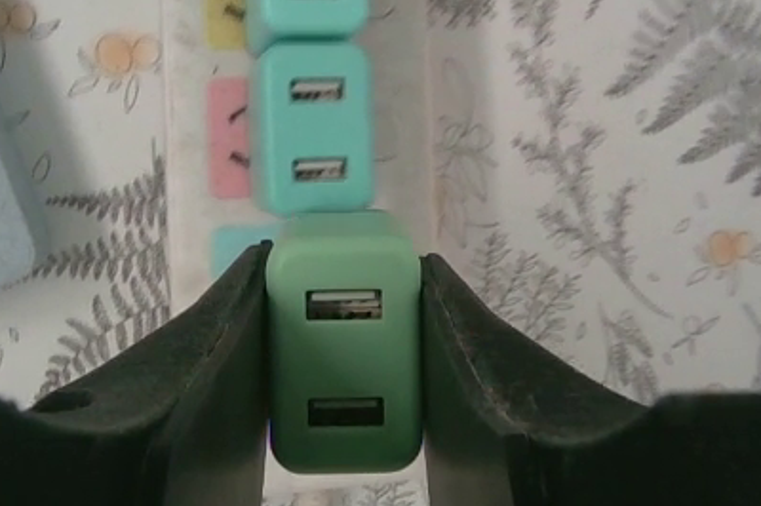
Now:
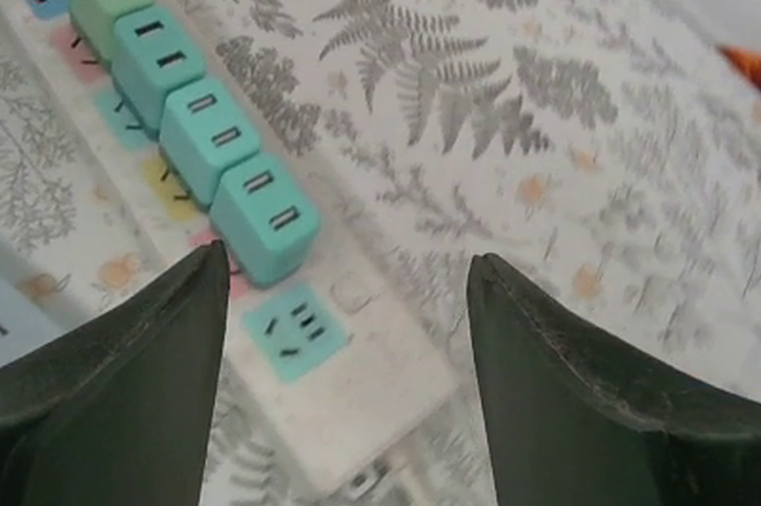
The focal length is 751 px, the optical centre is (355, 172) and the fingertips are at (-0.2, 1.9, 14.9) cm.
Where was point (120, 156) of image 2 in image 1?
out of view
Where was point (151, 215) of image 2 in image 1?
[181, 17]
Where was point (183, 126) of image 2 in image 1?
out of view
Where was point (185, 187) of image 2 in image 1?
[243, 4]
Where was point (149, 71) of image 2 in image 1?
out of view
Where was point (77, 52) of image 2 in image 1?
out of view
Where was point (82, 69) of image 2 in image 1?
out of view
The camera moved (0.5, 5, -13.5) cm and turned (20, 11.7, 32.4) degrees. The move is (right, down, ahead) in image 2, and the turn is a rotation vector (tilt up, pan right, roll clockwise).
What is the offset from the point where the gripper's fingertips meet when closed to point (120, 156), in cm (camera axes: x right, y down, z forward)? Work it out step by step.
In image 1: out of view, so can't triangulate
Estimated depth ≈ 33.5 cm
Right of the camera = (x - centre x) * depth / focal length = (120 - 355) * 33.5 / 751 = -10.5 cm
Down from the camera = (y - centre y) * depth / focal length = (156 - 172) * 33.5 / 751 = -0.7 cm
Offset = (right, down, depth) - fingertips = (-10.5, -0.7, 33.5) - (-0.2, 1.9, 14.9) = (-10.3, -2.6, 18.6) cm
Would the fingertips close on that exact spot? no
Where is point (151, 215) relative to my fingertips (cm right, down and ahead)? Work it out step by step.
In image 1: (181, 17)
Lens distortion: small
Corrected for the turn = (181, 17) rotated by (-20, -11.7, -32.4) degrees = (26, 442)
Disparity in y = 442 - 215 = 227 px
Pixels from centre = 442 - 172 = 270 px
Depth = (focal length * move down - pixels from centre * move ahead) / disparity = (751 * 5 - 270 * (-13.5)) / 227 = (3755 - (-3645)) / 227 = 7400 / 227 = 32.6 cm
Right of the camera = (x - centre x) * depth / focal length = (151 - 355) * 32.6 / 751 = -8.9 cm
Down from the camera = (y - centre y) * depth / focal length = (215 - 172) * 32.6 / 751 = 1.9 cm
Offset = (right, down, depth) - fingertips = (-8.9, 1.9, 32.6) - (-0.2, 1.9, 14.9) = (-8.7, 0.0, 17.7) cm
Would the fingertips close on that exact spot? no
